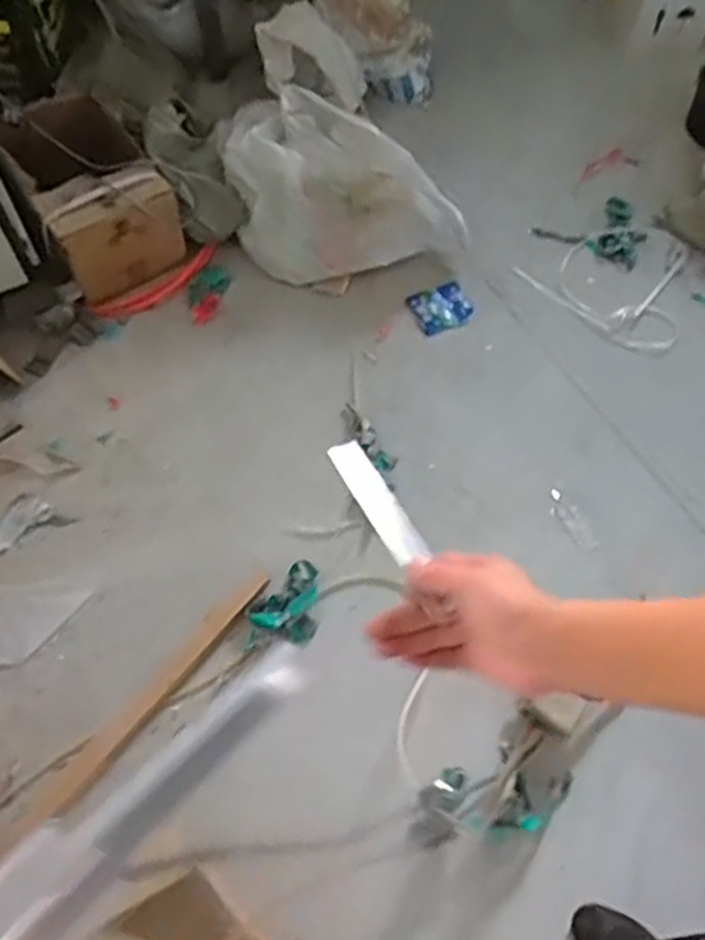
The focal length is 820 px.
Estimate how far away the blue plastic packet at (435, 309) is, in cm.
175.7
